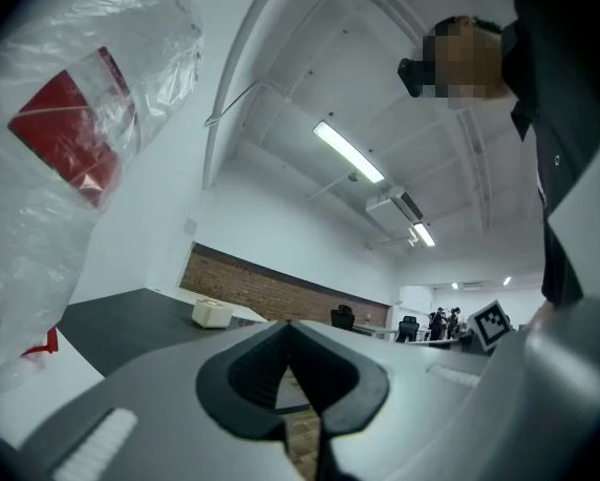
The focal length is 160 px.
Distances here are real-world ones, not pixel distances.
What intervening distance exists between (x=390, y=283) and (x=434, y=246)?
174.8cm

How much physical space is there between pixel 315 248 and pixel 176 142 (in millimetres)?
2676

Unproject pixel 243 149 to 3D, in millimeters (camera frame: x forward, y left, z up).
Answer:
(2360, 918, 1536)

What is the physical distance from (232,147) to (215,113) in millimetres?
1400

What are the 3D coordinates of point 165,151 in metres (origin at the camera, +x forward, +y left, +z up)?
(0.586, 0.674, 0.463)

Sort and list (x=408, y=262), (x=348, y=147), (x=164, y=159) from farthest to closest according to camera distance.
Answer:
1. (x=408, y=262)
2. (x=348, y=147)
3. (x=164, y=159)

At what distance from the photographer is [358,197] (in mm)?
3142

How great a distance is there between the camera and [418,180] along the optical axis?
2.387m

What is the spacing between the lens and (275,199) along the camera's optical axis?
9.016 feet

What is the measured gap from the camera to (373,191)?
2.865 m

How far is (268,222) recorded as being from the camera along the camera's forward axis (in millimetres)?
2586

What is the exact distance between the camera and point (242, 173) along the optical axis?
248.3 centimetres

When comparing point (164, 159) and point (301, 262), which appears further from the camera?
point (301, 262)

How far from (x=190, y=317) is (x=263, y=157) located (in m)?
2.551

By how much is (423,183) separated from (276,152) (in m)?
2.670

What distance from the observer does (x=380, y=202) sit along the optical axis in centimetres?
247.4

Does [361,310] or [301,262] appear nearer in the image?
[301,262]

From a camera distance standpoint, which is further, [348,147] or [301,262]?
[301,262]

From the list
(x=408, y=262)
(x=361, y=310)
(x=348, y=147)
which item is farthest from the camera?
(x=408, y=262)

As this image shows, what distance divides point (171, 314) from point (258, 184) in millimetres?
2405

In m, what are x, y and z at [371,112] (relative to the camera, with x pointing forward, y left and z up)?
(1.727, -0.985, 1.714)

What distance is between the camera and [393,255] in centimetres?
491.5

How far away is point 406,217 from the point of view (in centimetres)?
256.4
